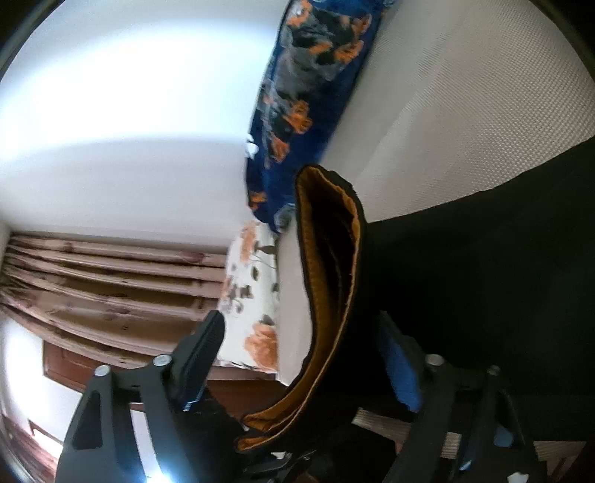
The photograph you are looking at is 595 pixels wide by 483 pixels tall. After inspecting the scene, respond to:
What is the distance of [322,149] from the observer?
1.559 ft

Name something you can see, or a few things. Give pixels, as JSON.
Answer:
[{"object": "thick waistband", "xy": [331, 297]}]

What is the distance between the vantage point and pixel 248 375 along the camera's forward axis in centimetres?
110.5

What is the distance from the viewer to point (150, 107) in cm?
48.0

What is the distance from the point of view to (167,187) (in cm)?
80.9

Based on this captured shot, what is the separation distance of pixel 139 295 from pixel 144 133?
2.911ft

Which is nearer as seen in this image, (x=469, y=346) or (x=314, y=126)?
(x=469, y=346)

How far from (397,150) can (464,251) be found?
6.38 inches

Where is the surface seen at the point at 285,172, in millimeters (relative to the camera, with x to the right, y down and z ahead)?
(-25, -199, 546)

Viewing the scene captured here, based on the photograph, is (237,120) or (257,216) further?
(257,216)

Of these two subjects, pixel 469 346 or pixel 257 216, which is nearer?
pixel 469 346

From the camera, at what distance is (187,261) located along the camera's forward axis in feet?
3.966

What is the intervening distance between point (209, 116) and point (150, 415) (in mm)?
714

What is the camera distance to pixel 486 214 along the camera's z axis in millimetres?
120

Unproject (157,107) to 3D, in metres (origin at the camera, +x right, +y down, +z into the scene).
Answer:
(-0.413, -0.430, 0.489)

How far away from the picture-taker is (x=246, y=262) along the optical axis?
35.18 inches

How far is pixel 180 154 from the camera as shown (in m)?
0.670

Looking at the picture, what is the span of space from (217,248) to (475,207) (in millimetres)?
1303
